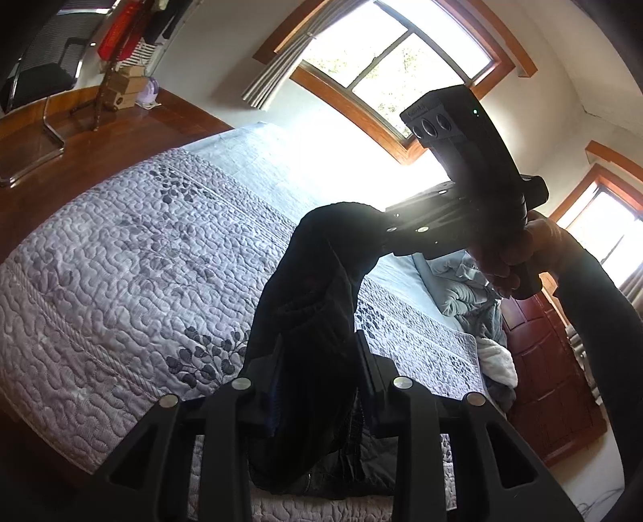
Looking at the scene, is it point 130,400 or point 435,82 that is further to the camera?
point 435,82

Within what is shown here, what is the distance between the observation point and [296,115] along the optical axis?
1.72 metres

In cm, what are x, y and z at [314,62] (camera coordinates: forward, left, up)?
(150.5, 5.0, 175.2)

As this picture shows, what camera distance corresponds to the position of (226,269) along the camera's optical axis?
17.54 inches

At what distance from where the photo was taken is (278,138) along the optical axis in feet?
3.98

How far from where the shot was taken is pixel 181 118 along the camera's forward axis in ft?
5.42

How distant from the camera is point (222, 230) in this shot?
1.673 feet

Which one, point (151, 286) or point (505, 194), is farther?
point (151, 286)

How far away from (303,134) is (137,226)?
1.82 meters

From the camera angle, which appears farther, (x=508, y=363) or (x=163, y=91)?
(x=163, y=91)

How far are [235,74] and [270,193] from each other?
1630 mm

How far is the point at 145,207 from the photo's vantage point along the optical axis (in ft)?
1.26

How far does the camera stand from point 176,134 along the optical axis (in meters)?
1.52

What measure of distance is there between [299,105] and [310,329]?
2087mm

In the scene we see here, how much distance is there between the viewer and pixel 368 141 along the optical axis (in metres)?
1.83

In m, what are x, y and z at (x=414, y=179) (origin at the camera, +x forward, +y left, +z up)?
(2.010, -0.845, 0.841)

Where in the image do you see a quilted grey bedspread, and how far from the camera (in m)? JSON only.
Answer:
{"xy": [121, 281], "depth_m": 0.271}

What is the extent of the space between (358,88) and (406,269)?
160.3 cm
